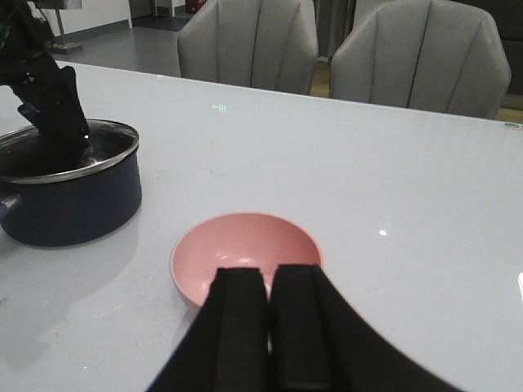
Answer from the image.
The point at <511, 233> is 0 millimetres above the table.
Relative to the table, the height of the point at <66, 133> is 115 millimetres.
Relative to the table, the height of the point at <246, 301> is 230 millimetres.
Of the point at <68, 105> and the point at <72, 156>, the point at <72, 156> is lower.
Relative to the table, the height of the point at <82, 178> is 88 millimetres.
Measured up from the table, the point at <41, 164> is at 92 millimetres.
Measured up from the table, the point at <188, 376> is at 236 millimetres.
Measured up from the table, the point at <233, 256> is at 20 millimetres.
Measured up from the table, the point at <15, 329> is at 0 millimetres.
